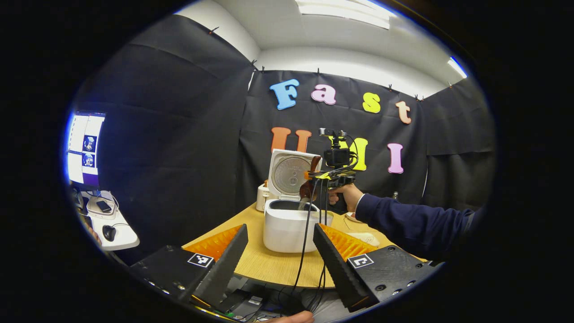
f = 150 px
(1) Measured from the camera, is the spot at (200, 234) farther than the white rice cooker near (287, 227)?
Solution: yes
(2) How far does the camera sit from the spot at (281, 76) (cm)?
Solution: Close to 113.7 cm.
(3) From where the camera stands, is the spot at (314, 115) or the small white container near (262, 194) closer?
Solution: The small white container near (262, 194) is nearer.
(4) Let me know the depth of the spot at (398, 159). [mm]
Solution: It's 913 mm away.
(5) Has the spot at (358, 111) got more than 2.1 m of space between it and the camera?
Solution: no
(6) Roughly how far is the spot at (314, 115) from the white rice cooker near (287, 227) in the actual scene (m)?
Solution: 1.004 m or so.
